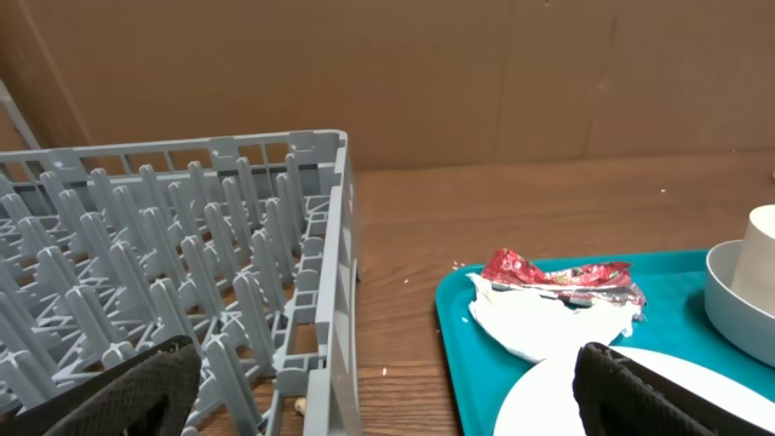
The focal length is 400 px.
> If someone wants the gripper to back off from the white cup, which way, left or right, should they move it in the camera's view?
left
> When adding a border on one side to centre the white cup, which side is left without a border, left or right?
left
